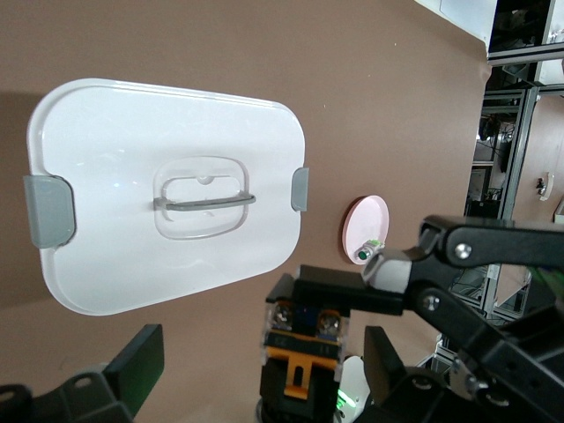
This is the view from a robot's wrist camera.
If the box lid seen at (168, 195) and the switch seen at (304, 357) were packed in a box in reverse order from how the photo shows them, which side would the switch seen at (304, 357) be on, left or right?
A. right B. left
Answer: B. left
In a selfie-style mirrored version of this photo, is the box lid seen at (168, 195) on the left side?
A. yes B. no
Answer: B. no
